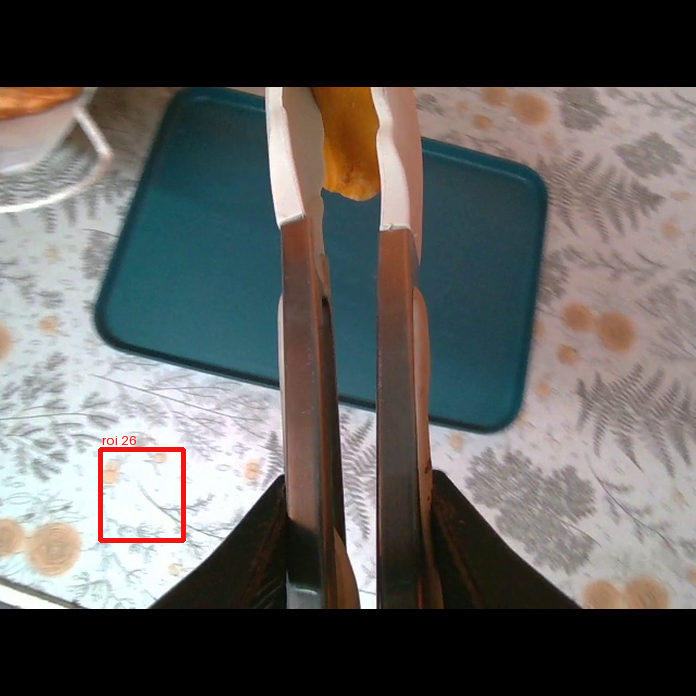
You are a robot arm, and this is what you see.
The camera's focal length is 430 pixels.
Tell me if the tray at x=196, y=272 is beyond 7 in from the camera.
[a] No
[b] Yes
b
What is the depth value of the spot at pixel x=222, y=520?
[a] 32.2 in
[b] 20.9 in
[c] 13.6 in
c
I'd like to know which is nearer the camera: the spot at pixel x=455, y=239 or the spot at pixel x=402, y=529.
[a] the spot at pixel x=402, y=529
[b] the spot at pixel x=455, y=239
a
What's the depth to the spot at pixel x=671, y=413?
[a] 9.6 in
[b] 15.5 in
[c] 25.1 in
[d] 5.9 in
b
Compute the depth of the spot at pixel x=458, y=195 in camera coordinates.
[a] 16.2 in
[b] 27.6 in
a
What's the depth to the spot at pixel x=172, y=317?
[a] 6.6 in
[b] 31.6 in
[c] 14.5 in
c
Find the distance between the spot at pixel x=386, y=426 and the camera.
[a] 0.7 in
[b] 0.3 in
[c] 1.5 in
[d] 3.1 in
d
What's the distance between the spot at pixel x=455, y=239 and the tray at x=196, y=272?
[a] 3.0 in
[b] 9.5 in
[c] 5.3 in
b
